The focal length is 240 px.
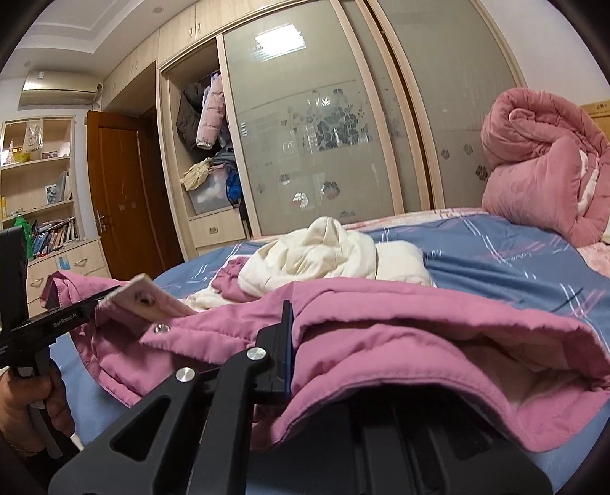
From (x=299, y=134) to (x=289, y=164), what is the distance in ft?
0.53

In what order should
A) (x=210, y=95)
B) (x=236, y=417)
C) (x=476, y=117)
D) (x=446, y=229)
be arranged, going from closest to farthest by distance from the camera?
(x=236, y=417)
(x=446, y=229)
(x=476, y=117)
(x=210, y=95)

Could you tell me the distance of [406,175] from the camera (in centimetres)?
101.9

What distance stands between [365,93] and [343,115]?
16.2 cm

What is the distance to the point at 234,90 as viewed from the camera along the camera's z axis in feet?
3.52

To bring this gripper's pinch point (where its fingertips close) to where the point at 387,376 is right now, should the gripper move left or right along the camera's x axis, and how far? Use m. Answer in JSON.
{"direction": "right", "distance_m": 0.023}

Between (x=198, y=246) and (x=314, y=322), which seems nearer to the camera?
(x=314, y=322)

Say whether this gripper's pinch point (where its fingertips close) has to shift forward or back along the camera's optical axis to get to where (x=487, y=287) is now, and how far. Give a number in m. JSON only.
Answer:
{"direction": "forward", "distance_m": 0.144}

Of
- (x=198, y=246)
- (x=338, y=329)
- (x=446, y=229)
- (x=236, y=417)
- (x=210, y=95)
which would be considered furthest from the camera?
(x=198, y=246)

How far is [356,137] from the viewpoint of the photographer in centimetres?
101.0

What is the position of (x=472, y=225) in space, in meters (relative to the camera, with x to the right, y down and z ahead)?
(0.539, -0.072, 0.603)

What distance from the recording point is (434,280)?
1.247 ft

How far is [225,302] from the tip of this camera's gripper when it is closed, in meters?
0.32

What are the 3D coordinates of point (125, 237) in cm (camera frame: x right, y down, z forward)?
(-154.4, -9.1, 162.8)

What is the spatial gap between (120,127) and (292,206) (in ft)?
6.40

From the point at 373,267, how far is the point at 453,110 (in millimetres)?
1062

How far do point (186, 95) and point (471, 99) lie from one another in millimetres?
1817

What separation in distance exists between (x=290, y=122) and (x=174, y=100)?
3.273ft

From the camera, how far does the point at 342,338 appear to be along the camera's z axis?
78mm

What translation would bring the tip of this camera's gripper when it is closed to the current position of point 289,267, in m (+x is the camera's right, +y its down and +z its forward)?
(-0.022, -0.006, 0.244)

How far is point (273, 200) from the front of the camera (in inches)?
47.57

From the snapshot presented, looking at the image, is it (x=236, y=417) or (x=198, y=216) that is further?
(x=198, y=216)

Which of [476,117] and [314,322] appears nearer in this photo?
[314,322]

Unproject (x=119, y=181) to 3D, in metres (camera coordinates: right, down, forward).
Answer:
(-1.630, -0.597, 1.572)

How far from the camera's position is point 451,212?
84.6 centimetres

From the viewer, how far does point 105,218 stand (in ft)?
4.67

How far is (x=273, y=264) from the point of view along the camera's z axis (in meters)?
0.39
